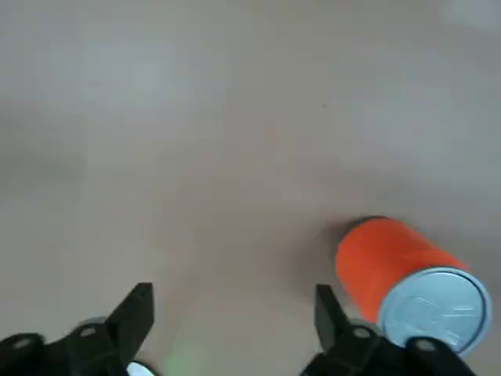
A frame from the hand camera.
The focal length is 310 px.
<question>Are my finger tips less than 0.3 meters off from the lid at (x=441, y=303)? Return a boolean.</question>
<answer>False</answer>
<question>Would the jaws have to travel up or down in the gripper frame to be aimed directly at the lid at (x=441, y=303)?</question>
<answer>Down</answer>
